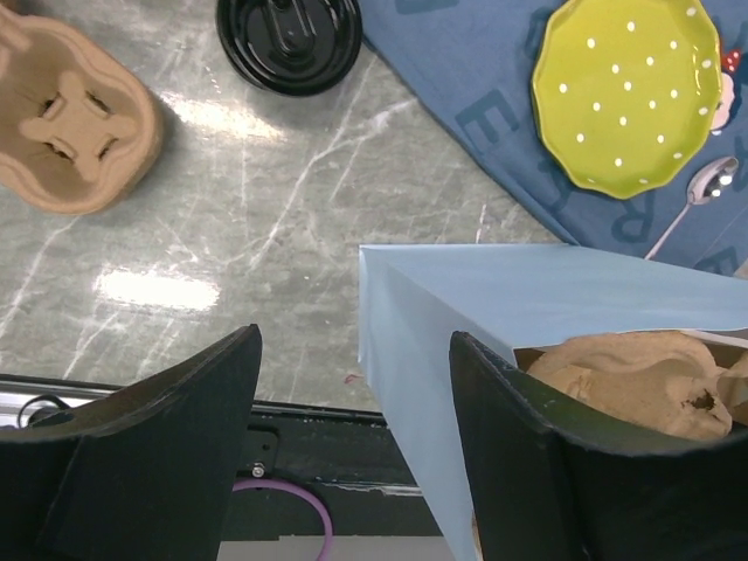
Operator: Sweeping right in the camera image, does the gripper travel away from or toward the brown pulp cup carrier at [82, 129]?
Robot: away from
Operator: If this image were rotated 180 degrees, which side of the brown pulp cup carrier would the gripper be on, right or left?
Robot: left
